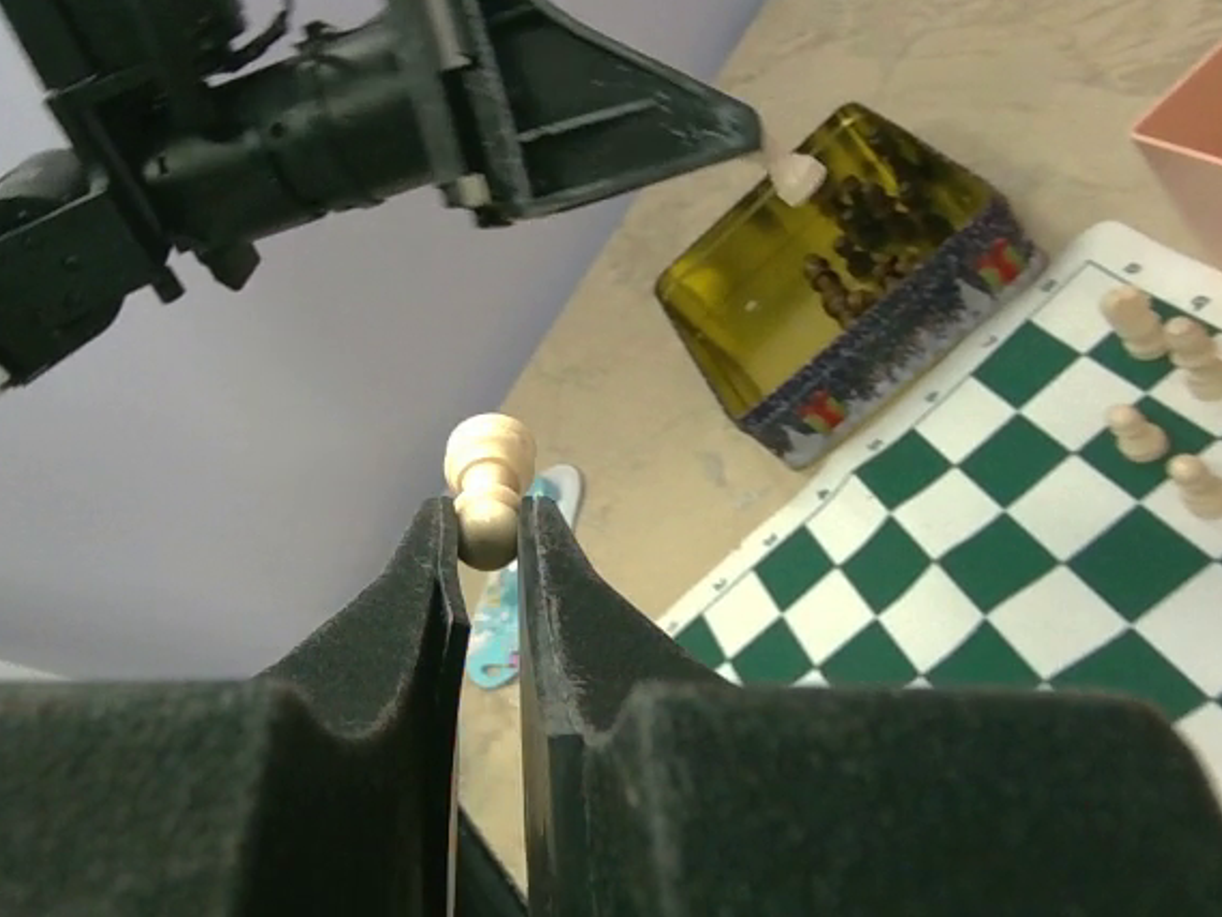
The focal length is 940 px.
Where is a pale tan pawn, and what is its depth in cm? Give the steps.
Location: (492, 439)
Endpoints: (452, 492), (525, 492)
Size in pixels = 525 - 452 = 73 px
Real size ≈ 1.2 cm
Depth = focal length × real size / size in pixels = 940 × 1.2 / 73 = 15.5 cm
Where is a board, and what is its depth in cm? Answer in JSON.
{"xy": [986, 557], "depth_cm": 40.2}
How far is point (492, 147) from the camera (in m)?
0.297
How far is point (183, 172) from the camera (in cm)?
31.9
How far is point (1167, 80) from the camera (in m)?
0.467
